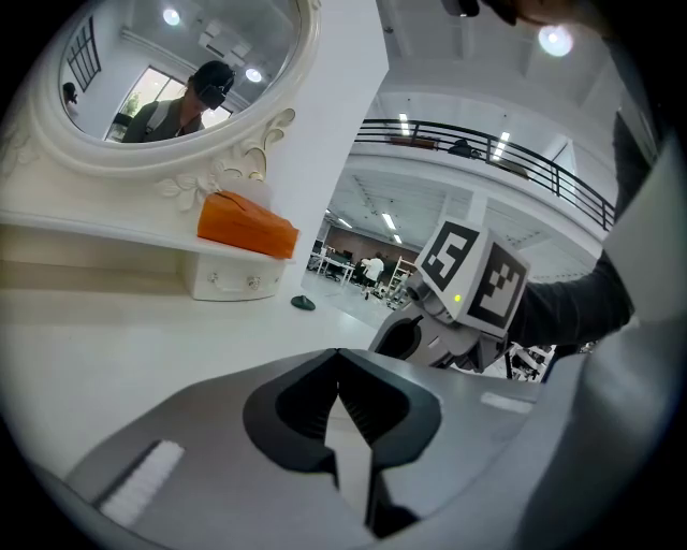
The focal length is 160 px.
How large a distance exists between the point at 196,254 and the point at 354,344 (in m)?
0.280

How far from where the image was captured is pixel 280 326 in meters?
0.240

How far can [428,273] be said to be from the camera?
0.138 meters

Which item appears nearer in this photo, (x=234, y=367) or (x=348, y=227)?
(x=234, y=367)

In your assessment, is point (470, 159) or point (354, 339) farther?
point (470, 159)

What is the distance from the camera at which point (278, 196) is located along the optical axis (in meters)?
0.384

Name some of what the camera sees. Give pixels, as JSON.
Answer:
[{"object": "ornate mirror", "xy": [161, 76]}]

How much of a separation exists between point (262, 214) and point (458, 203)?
319.2 cm

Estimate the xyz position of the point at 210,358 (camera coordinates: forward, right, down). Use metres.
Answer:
(0.126, -0.127, 0.083)

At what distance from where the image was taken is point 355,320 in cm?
37.6

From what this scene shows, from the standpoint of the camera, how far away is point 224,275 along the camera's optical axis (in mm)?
217

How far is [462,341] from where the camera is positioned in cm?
10.3

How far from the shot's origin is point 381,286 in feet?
14.972

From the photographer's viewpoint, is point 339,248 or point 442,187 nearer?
point 442,187

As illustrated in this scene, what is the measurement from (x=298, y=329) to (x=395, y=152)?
281.1 centimetres

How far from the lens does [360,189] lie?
11.167 ft

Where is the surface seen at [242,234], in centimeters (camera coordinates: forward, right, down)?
(21.9, -14.5, -5.9)

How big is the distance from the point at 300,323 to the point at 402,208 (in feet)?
12.755
